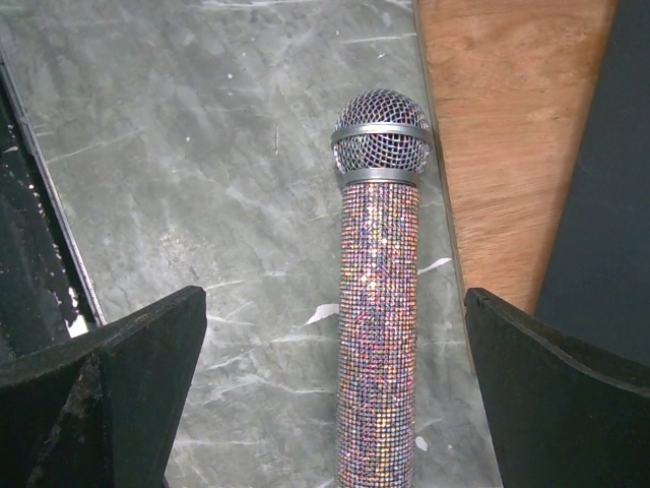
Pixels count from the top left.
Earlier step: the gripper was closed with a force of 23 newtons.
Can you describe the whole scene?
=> A microphone with a silver mesh head and a sparkly, pinkish multicoloured handle lies on a grey marbled surface. A strip of brown wood grain and a dark panel are on the right, and a worn black edge is on the left. Two dark gripper fingers reach in from the lower sides.
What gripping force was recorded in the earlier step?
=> 23 newtons
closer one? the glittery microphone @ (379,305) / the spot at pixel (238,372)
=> The glittery microphone @ (379,305)
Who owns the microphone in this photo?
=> The photo can't tell us who owns the microphone.
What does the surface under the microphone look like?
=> It is a grey, marble-patterned surface with pale streaks and specks.
